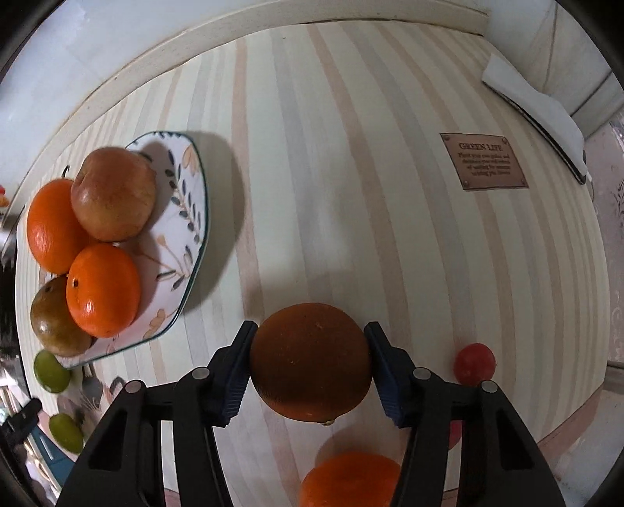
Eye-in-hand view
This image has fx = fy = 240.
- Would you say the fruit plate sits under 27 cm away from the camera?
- Yep.
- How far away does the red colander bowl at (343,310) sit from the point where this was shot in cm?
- Not in view.
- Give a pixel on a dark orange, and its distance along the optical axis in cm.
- (310,360), 8.1 cm
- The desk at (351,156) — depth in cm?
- 14.5 cm.
